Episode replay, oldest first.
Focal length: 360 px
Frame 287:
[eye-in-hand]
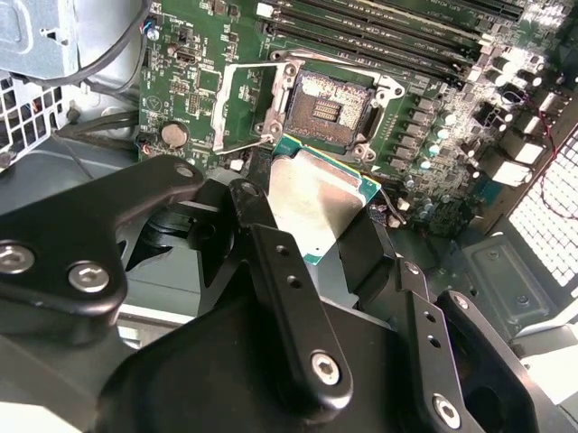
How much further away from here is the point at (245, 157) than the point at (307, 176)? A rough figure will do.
Around 160 millimetres
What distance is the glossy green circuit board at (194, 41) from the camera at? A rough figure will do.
Around 252 millimetres
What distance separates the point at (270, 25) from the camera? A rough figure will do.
Around 234 millimetres
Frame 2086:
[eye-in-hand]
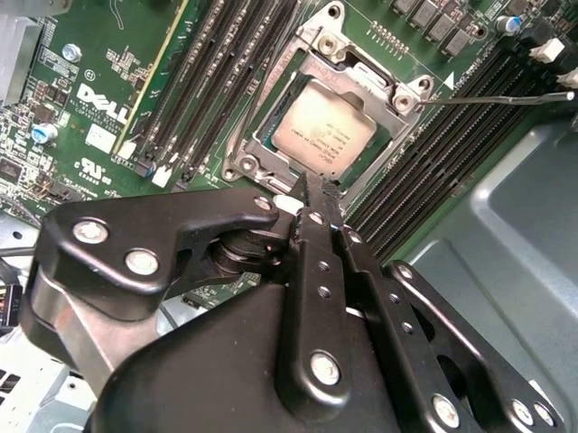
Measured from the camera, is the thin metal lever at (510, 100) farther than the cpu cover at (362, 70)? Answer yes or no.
No
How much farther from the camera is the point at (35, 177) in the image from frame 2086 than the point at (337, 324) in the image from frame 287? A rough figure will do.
114 millimetres
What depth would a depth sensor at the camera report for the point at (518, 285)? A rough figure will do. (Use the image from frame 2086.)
Around 151 millimetres
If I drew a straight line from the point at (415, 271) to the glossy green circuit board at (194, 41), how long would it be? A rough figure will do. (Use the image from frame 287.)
Around 224 millimetres
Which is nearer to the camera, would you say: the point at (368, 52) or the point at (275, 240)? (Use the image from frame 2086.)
The point at (275, 240)
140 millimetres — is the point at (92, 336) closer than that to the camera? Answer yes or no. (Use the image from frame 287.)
Yes
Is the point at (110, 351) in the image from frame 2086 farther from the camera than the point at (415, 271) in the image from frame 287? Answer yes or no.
No
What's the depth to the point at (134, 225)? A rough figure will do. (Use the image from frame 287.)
Around 88 millimetres
